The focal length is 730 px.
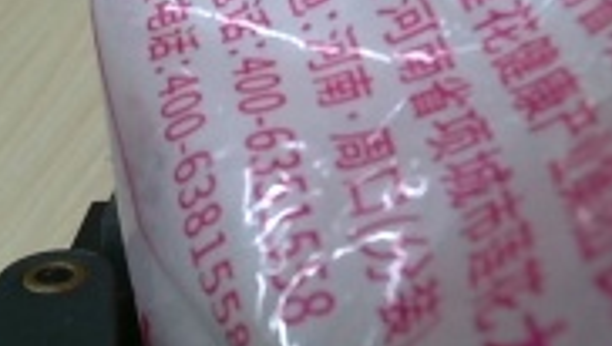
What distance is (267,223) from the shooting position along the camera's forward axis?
7.3 centimetres

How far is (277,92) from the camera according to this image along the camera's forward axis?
80 mm

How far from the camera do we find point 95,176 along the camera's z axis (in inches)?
9.74

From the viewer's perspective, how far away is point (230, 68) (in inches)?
3.28

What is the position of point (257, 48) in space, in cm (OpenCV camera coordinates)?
(-0.6, -1.4, 8.3)

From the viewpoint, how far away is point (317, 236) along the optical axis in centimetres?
7.0

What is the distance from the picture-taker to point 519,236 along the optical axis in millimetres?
60

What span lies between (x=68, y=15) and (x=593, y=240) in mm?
276

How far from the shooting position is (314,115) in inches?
3.02

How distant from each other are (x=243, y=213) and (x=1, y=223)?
21.3 centimetres

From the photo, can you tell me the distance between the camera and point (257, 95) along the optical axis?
0.08 metres

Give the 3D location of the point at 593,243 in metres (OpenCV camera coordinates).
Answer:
(0.022, 0.005, 0.056)

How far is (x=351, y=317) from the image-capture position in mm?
65

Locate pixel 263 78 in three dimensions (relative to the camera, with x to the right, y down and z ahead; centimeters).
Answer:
(-0.5, -1.0, 8.1)
